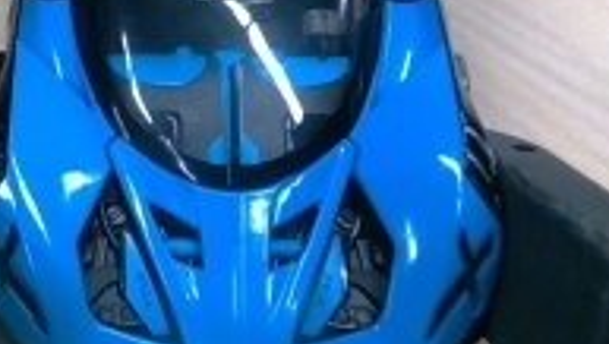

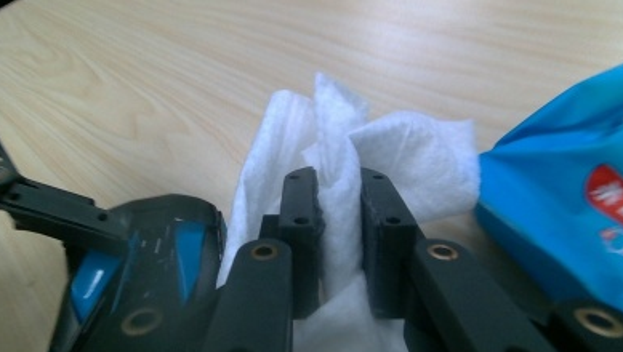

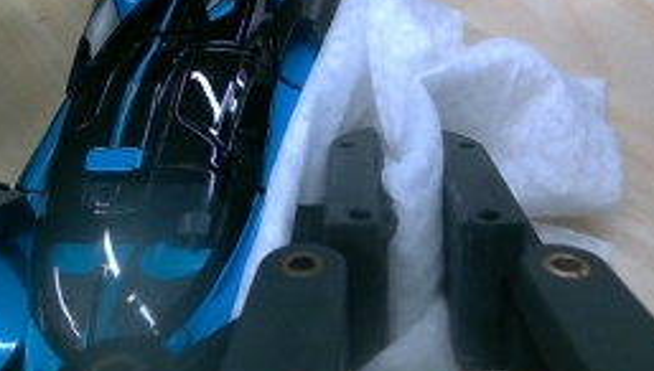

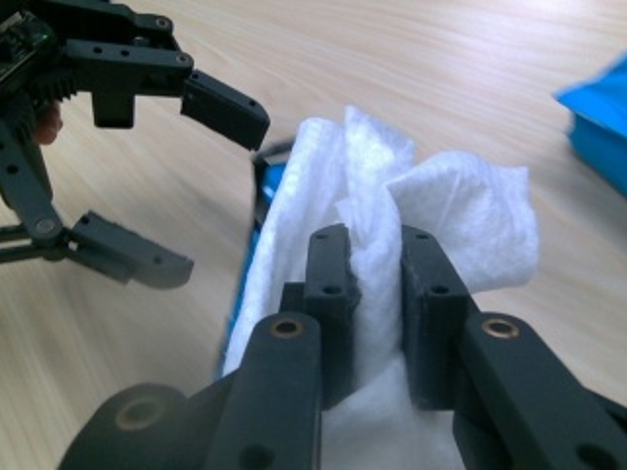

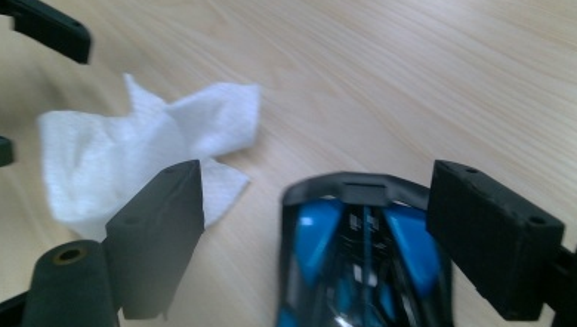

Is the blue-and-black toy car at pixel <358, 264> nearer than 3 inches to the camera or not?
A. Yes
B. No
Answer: B. No
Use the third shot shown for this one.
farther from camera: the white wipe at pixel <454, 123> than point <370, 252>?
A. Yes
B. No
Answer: A. Yes
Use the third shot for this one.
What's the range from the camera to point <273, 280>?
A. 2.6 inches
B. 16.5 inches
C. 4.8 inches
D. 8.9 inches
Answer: A. 2.6 inches
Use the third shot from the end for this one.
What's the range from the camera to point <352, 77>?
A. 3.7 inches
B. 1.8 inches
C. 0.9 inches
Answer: A. 3.7 inches
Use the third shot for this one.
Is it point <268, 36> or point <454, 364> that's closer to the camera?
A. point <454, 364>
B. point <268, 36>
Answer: A. point <454, 364>
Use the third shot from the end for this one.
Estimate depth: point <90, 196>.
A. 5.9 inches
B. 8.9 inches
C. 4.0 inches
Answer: C. 4.0 inches
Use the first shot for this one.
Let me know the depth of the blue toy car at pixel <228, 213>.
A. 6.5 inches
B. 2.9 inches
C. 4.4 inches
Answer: B. 2.9 inches
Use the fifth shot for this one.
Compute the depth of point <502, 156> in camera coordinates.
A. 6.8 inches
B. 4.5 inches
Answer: A. 6.8 inches
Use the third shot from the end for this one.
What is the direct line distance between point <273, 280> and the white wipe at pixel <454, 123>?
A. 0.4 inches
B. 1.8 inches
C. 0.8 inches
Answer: B. 1.8 inches
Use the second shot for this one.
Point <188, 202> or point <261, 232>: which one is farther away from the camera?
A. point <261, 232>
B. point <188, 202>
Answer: B. point <188, 202>
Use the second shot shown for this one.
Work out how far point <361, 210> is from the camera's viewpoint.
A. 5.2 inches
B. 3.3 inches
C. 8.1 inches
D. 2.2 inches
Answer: B. 3.3 inches
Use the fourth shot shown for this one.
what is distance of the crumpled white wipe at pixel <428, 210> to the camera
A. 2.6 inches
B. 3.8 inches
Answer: B. 3.8 inches
